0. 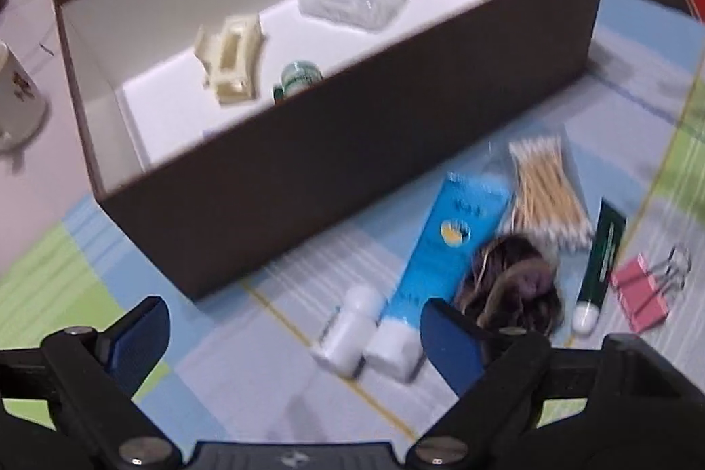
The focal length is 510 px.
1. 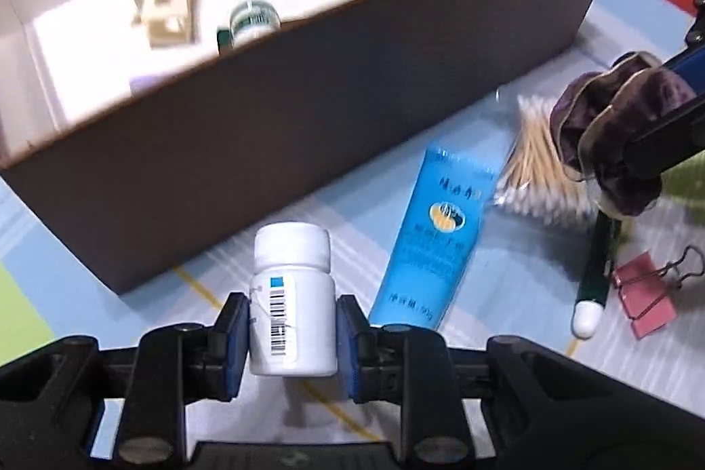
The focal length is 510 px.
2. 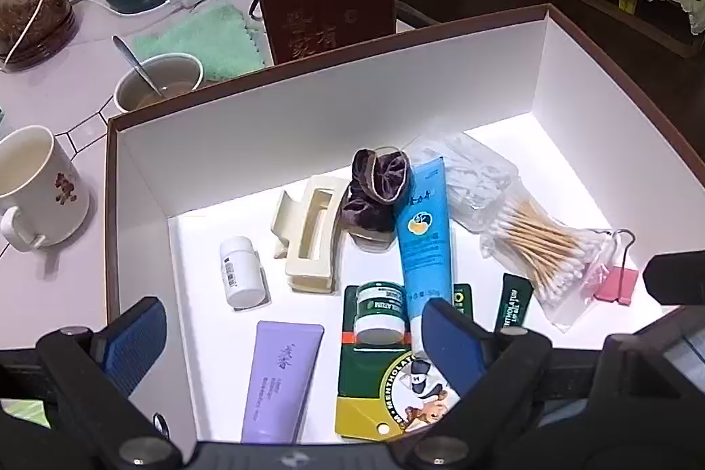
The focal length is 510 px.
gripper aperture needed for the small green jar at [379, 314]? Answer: 3.1 centimeters
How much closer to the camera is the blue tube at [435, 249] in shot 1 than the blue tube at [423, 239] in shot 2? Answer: 10.2 centimeters
